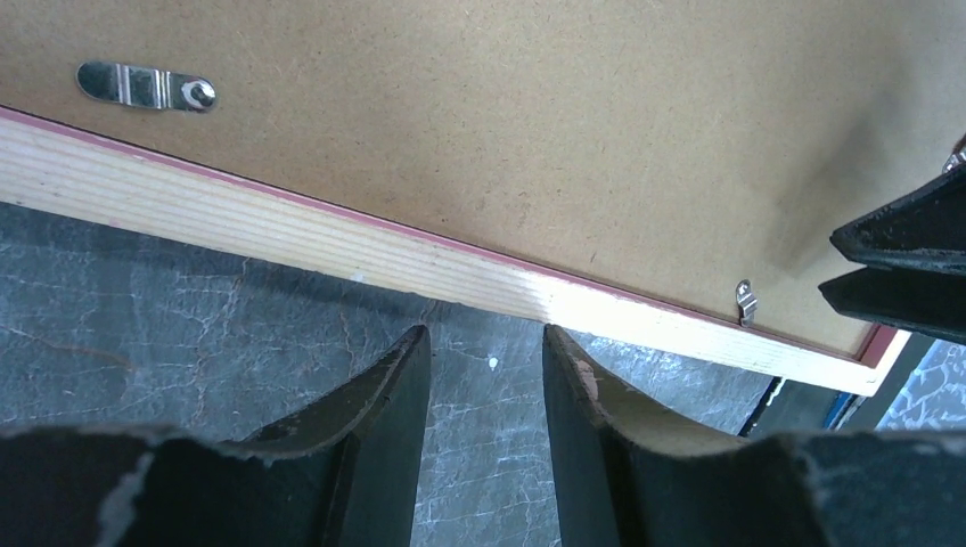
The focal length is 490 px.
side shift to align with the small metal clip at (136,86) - 2.7 in left
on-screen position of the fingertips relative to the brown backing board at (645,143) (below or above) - below
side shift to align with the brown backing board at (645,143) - 2.0 in right
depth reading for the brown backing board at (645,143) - 6.0 in
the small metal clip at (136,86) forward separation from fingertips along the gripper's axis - 0.4 in
